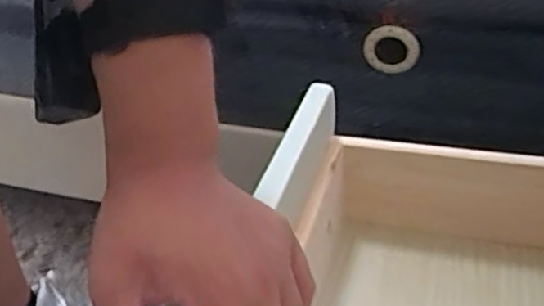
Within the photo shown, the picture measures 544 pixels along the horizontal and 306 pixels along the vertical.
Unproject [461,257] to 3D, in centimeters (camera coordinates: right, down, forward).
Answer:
(14.2, 7.8, 50.5)

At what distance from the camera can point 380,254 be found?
50.6 centimetres

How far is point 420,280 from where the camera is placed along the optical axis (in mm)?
486

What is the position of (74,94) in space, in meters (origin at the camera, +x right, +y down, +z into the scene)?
(-0.106, -0.031, 0.335)

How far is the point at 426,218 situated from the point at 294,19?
0.275 meters

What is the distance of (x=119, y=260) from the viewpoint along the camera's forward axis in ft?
0.932

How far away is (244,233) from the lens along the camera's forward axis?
0.309m

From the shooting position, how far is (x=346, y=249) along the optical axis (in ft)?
1.670

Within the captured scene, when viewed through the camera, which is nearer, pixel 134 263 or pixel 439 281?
pixel 134 263

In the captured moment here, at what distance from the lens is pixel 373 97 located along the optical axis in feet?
2.321

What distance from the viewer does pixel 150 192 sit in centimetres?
29.7

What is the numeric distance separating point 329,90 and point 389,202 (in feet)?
0.355

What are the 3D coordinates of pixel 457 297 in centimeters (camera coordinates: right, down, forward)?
(13.0, 10.1, 47.3)

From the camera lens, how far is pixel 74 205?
1.070 m

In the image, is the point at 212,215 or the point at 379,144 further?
the point at 379,144

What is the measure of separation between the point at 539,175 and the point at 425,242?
10.0 cm

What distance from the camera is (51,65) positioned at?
0.329 m

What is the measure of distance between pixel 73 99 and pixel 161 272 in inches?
4.39

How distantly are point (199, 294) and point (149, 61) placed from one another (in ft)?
0.358
